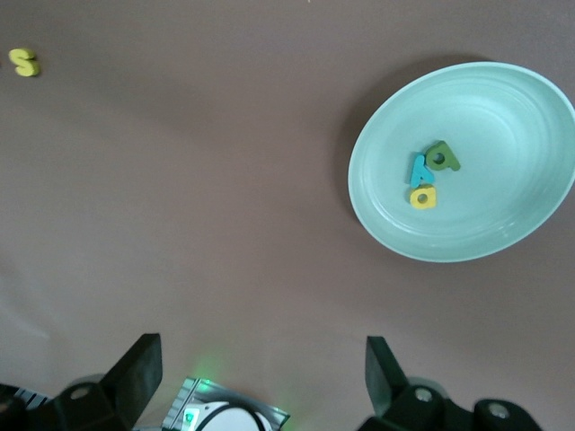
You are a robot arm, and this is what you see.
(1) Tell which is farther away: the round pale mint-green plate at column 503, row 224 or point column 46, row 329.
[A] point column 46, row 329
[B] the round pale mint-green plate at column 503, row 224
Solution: [A] point column 46, row 329
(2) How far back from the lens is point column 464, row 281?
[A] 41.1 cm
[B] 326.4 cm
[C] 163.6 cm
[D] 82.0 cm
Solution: [A] 41.1 cm
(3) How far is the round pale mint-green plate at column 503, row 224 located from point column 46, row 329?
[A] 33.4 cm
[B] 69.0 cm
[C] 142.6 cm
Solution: [B] 69.0 cm
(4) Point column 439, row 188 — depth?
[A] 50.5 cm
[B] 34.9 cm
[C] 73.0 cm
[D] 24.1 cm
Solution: [B] 34.9 cm
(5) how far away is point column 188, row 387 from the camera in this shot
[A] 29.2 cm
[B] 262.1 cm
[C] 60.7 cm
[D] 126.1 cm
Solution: [C] 60.7 cm
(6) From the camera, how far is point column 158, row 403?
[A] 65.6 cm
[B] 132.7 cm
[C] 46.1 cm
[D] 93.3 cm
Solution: [A] 65.6 cm
